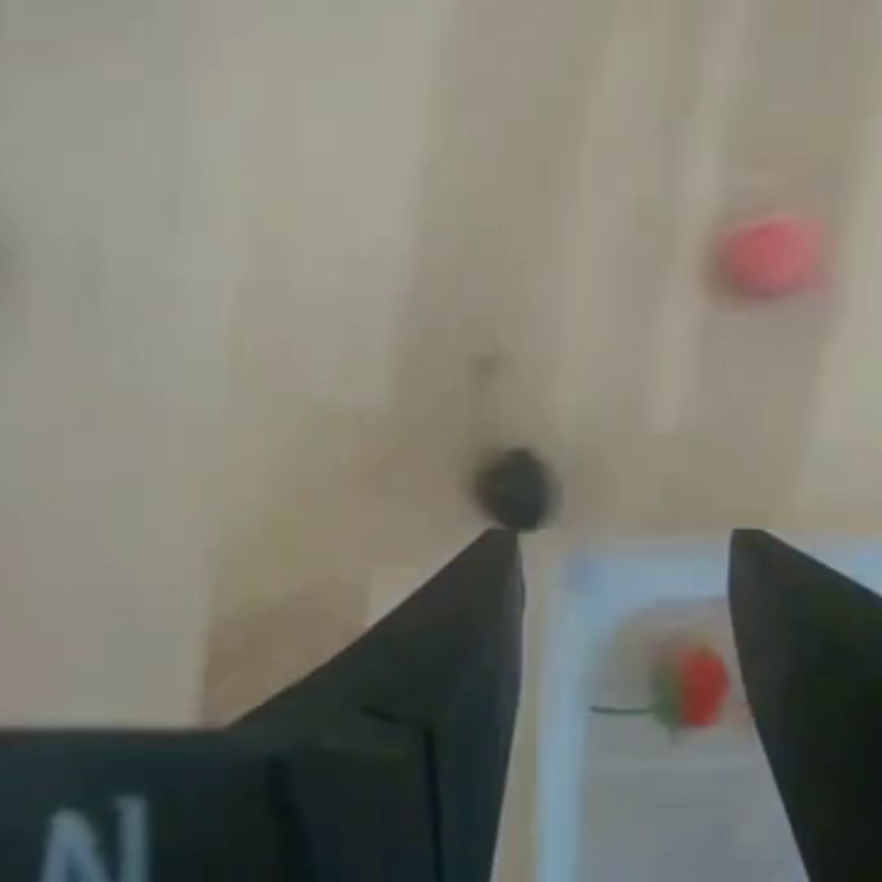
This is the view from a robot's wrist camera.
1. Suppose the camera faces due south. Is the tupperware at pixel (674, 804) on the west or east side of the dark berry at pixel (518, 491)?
west
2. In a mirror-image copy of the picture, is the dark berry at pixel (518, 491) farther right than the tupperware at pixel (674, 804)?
yes
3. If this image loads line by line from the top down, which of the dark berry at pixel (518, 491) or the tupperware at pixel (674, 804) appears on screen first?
the dark berry
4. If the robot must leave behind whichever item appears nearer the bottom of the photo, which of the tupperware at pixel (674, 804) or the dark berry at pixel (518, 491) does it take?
the dark berry
